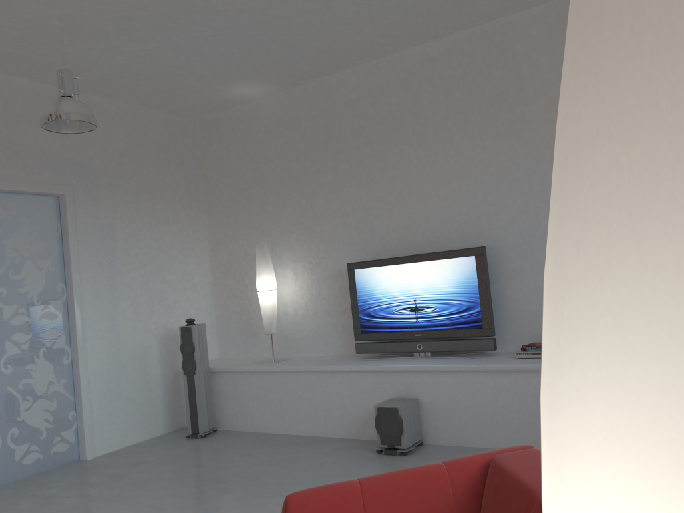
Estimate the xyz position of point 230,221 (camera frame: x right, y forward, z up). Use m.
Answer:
(-1.28, 6.83, 0.40)

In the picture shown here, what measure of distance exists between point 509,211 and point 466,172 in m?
0.53

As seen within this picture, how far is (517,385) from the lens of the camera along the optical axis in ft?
14.6

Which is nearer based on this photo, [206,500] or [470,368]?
[206,500]

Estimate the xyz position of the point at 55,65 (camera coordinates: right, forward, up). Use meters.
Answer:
(-2.48, 5.13, 1.65)

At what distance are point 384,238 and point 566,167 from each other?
17.7 feet

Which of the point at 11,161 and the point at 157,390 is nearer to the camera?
the point at 11,161

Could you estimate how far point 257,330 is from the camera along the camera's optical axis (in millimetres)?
6632

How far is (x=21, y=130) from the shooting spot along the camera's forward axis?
528 cm

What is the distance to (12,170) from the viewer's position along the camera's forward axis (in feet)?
17.0

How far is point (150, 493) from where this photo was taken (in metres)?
4.32

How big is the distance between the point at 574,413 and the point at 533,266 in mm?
4860

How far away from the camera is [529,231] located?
16.3ft

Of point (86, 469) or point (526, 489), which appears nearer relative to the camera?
point (526, 489)

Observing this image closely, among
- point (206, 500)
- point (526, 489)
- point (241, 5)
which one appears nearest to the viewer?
point (526, 489)

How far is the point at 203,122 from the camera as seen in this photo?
7039mm

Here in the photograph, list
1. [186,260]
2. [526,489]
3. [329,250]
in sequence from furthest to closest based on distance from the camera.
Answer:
[186,260] → [329,250] → [526,489]

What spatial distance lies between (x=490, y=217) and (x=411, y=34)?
1756 millimetres

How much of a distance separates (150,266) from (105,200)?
83cm

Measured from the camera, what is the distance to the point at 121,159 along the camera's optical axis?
20.1 ft

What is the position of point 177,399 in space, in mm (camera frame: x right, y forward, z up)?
(-1778, 6396, -1547)

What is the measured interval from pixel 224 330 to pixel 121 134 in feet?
7.99

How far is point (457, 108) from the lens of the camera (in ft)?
17.4
